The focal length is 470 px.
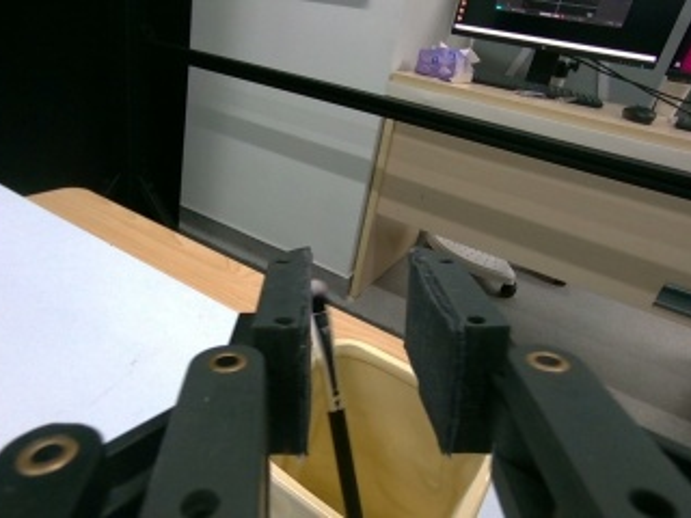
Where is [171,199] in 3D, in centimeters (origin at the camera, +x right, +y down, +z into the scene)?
(-61.1, -20.8, 161.5)

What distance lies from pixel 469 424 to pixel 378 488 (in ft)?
0.550

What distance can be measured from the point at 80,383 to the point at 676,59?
160.0 cm

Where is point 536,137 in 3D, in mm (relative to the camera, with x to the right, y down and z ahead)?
(359, -230, 902)

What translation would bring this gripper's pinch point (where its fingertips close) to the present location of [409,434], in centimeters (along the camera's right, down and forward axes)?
(2.5, 7.0, 9.3)

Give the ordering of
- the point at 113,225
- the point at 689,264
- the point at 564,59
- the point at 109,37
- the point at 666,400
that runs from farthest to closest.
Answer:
the point at 564,59
the point at 666,400
the point at 109,37
the point at 689,264
the point at 113,225

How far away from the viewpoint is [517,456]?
0.230 ft

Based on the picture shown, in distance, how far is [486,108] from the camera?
117.8 centimetres

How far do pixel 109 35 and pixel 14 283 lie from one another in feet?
3.943

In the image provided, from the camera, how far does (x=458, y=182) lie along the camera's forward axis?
52.01 inches

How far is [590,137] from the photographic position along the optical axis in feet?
3.628

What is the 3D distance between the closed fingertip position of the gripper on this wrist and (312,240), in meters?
1.503

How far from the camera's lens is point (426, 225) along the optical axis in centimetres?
141.9

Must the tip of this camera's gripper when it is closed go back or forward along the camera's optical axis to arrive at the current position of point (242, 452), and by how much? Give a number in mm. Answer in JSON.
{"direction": "back", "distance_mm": 60}

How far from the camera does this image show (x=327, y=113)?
143.1 centimetres

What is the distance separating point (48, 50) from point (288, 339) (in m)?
1.472

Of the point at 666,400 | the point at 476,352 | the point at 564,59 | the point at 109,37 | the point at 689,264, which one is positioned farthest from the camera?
the point at 564,59

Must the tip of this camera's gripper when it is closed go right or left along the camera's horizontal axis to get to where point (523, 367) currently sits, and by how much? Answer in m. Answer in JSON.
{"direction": "right", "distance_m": 0.023}

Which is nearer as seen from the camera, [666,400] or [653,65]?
[653,65]

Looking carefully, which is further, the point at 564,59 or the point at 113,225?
the point at 564,59

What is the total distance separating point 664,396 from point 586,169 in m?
0.983

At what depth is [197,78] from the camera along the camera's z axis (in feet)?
5.327

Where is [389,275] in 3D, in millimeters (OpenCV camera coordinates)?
(165, 62, 1798)

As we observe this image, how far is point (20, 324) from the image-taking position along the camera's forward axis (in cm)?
33.2

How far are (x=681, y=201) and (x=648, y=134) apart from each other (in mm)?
172

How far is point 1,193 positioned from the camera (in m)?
0.513
